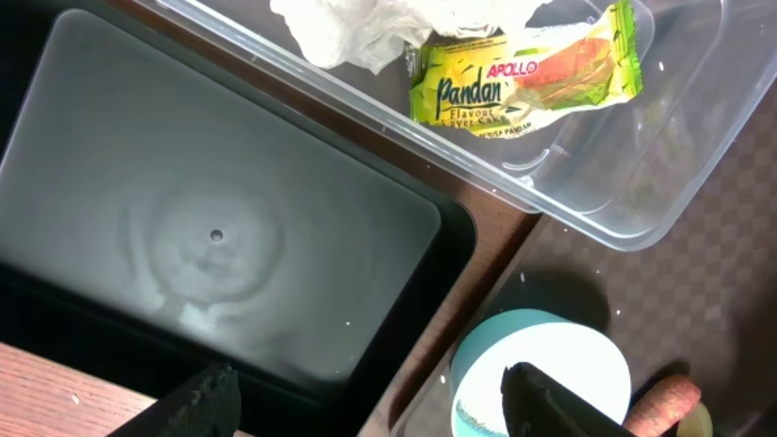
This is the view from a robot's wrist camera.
### After mirroring the image left-to-right, on which side of the gripper, left or right, would the yellow-green wrapper sit?
left

### Without any mirroring error, which side of the gripper does the yellow-green wrapper show up on in the camera image, left or right?
right

### If the frame stays fixed, which way must the picture move to put the black tray near x=12, y=307 in the centre, left or right?
right

### Pulling the black tray near x=12, y=307 toward the side edge of the photo it's farthest from: left or right?
right

